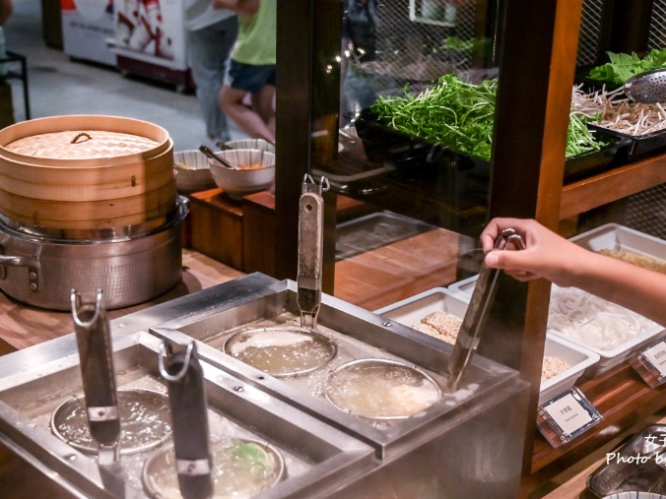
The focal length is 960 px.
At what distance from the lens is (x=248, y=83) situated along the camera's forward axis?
16.9 ft

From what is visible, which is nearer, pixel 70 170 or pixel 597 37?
pixel 70 170

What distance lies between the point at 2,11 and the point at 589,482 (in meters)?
5.82

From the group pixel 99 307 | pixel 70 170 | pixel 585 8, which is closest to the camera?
pixel 99 307

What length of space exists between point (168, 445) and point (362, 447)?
0.27 m

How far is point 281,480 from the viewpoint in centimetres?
125

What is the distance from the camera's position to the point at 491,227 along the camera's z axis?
1.46 m

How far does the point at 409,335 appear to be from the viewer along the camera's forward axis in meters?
1.62

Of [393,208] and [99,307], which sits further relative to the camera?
[393,208]

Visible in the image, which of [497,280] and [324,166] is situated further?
[324,166]

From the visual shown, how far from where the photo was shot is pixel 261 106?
538cm

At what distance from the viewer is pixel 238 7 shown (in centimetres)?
481

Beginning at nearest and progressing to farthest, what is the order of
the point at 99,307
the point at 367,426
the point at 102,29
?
the point at 99,307 → the point at 367,426 → the point at 102,29

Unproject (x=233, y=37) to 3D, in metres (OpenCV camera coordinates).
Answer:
(-0.60, -1.28, 5.87)

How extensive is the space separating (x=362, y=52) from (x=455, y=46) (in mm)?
241

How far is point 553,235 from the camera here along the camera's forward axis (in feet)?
4.58

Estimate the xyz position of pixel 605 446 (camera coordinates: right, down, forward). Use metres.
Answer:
(0.61, 0.44, 2.12)

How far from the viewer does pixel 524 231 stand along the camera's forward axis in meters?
1.41

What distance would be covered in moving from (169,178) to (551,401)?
923 millimetres

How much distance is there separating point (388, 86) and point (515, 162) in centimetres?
48

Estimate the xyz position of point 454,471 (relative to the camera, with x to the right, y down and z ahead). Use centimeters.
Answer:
(18, 34, 144)

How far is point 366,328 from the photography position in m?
1.68

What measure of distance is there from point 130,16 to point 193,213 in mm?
5673
